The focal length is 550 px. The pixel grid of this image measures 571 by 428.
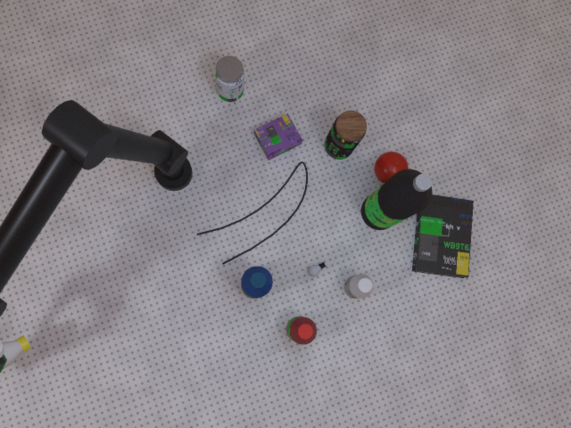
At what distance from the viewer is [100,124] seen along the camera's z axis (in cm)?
70.6

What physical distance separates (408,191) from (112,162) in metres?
0.669

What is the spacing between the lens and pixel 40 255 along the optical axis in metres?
1.201

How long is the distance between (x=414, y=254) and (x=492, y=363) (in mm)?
302

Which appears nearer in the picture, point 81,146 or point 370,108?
point 81,146

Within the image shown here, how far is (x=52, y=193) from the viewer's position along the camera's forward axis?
28.68 inches

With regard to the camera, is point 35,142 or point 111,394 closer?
point 111,394

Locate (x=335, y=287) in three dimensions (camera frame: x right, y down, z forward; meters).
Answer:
(0.113, 0.168, 1.247)

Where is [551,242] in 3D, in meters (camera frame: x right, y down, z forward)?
(0.638, 0.069, 1.312)

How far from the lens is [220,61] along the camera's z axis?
3.890ft

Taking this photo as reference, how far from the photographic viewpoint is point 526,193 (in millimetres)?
1327

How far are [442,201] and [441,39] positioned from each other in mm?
423

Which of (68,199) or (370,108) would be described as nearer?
(68,199)

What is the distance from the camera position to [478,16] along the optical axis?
4.583ft

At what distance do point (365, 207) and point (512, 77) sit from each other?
0.529 m

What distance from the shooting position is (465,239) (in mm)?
1267

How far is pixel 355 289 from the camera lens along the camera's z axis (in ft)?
3.819
